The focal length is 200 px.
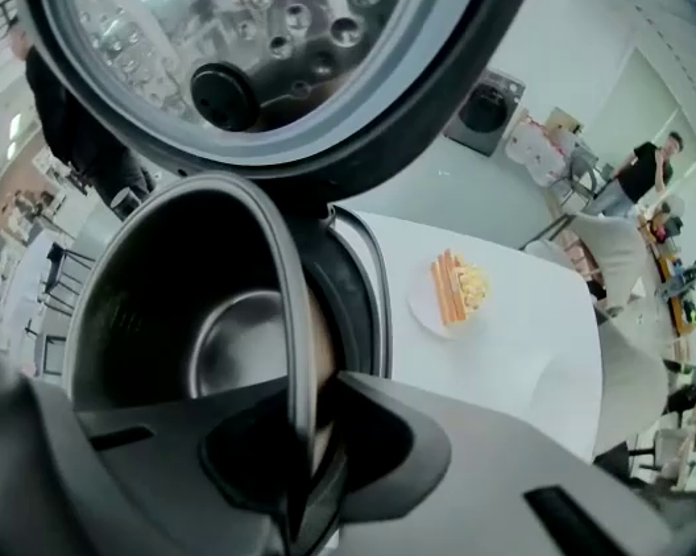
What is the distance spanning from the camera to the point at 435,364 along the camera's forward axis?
0.881 ft

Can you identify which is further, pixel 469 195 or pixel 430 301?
pixel 469 195

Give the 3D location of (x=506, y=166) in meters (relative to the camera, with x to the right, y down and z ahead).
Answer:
(1.712, -1.181, 1.660)

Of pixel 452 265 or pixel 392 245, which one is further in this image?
pixel 392 245

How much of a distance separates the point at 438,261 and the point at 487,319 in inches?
5.09

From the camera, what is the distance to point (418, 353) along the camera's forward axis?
0.905ft

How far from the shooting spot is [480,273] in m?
0.257

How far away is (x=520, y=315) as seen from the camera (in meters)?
0.296

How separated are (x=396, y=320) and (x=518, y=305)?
24.1 centimetres

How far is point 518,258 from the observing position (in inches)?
13.61

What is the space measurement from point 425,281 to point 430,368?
0.138 meters

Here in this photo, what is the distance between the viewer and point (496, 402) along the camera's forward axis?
9.45 inches

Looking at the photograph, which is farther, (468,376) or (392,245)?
(392,245)

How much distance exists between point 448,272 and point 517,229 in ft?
5.434

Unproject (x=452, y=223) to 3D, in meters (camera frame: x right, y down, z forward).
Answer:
(0.755, -0.391, 1.324)

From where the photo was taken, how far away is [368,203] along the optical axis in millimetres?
1385

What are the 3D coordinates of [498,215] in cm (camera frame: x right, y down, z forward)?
(122.8, -50.4, 137.3)

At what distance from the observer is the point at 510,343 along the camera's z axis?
10.89 inches

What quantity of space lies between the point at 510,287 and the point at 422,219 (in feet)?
3.692

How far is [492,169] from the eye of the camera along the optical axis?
5.297ft

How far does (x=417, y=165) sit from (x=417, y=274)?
1658 millimetres
